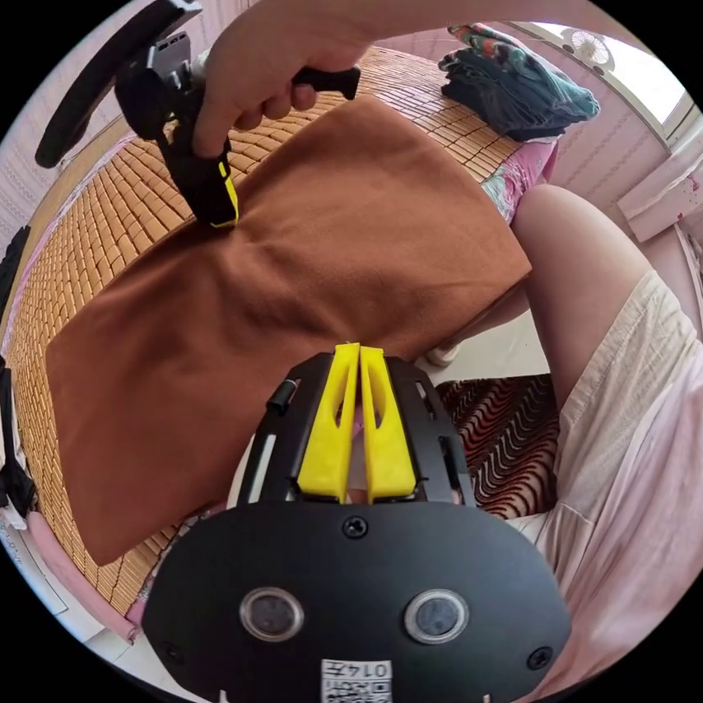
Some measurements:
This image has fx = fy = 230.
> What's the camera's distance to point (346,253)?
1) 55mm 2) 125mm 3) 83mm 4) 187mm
4
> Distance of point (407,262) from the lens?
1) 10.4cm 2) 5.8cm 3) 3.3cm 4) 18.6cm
4
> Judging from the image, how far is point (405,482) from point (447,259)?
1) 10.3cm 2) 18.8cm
2
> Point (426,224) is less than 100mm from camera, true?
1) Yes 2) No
2
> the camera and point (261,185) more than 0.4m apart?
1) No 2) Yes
1
